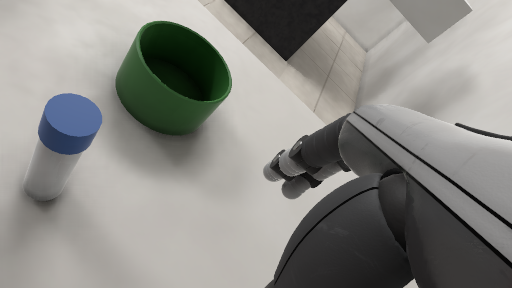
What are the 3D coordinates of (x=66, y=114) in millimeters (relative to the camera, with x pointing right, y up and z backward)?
(-90, 14, -154)

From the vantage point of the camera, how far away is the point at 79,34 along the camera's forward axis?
0.941ft

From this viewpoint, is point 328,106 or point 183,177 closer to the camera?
point 183,177

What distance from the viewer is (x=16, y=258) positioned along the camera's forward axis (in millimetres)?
182

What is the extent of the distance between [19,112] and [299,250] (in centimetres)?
22.5

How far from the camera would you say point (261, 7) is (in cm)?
199.1

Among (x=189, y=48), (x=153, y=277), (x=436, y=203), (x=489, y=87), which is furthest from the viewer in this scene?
(x=489, y=87)

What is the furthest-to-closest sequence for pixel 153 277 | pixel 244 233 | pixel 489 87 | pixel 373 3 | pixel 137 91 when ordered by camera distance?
1. pixel 373 3
2. pixel 489 87
3. pixel 244 233
4. pixel 137 91
5. pixel 153 277

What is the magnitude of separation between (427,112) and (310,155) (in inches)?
64.60

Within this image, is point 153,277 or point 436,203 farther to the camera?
point 153,277

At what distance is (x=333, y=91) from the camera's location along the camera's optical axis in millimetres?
2357

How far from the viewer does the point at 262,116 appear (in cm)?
39.1

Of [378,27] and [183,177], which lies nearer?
[183,177]

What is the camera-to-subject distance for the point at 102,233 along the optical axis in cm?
21.6

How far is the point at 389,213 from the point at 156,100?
0.217 meters

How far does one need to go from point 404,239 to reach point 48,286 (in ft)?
0.641

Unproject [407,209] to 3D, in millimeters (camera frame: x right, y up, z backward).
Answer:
(34, -15, -73)

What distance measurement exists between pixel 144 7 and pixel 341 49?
2794mm

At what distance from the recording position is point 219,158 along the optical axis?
1.030 ft

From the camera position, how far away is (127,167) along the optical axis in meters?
0.251

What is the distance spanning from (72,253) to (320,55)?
254.6 centimetres

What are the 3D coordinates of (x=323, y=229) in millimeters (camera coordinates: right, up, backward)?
(18, -22, -84)

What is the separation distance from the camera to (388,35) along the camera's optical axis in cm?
314.0
